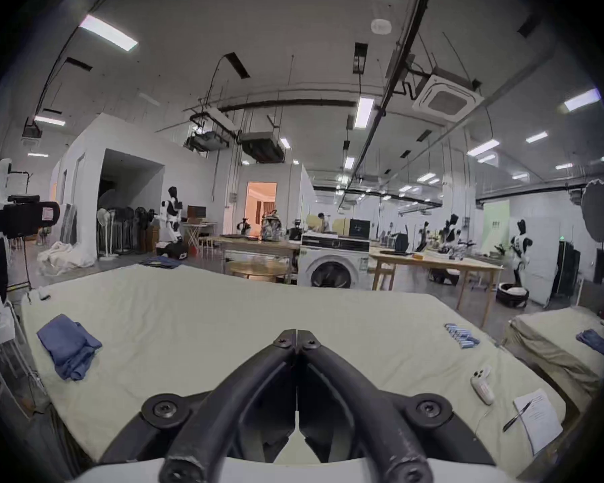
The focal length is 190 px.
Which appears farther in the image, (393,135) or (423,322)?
(393,135)

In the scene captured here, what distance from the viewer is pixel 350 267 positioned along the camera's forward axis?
1.580m

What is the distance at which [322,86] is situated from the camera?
4468 millimetres

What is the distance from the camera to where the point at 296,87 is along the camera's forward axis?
15.120 feet

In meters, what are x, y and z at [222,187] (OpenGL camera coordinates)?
(-2.739, 1.880, -6.064)

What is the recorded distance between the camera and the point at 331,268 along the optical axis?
63.90 inches

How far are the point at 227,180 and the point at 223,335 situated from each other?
6.450 meters

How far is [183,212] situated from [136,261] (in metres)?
2.475

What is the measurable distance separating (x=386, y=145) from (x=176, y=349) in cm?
1016.7

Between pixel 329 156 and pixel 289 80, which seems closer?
pixel 289 80

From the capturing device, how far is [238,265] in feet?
6.632

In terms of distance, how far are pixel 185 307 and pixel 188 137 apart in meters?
6.641

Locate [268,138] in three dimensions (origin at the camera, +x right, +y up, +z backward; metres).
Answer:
(-0.957, 3.042, -5.028)

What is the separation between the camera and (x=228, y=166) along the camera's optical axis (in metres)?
6.007

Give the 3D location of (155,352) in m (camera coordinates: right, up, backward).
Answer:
(-0.396, -0.299, -0.354)

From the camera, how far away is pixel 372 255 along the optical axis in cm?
155.4

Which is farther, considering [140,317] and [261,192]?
[261,192]

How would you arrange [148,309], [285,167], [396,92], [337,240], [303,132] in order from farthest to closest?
[303,132]
[285,167]
[396,92]
[337,240]
[148,309]

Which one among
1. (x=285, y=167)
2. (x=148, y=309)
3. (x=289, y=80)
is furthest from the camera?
(x=285, y=167)

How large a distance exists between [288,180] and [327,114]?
123.13 inches

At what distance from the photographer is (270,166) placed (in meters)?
6.596

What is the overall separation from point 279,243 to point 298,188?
5069mm

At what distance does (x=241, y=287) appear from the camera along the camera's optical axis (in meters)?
0.992
